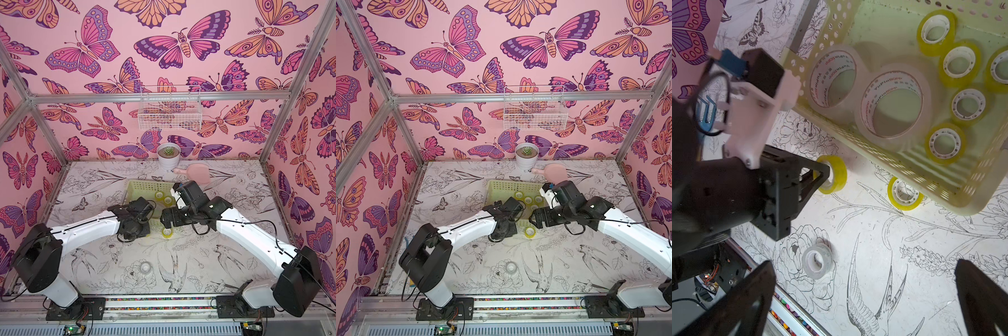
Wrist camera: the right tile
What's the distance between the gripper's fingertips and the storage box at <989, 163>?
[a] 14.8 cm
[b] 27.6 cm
a
